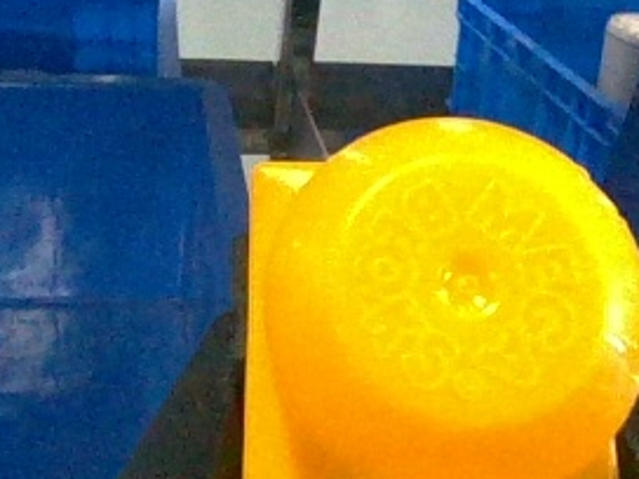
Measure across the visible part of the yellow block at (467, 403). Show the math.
Physical size ≈ 3.0 cm
Endpoints: (242, 394), (629, 410)
Apparent size = √((629 − 242)² + (410 − 394)²) = 387 px
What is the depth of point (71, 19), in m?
1.030
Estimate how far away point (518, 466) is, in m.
0.066
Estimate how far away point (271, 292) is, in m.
0.074
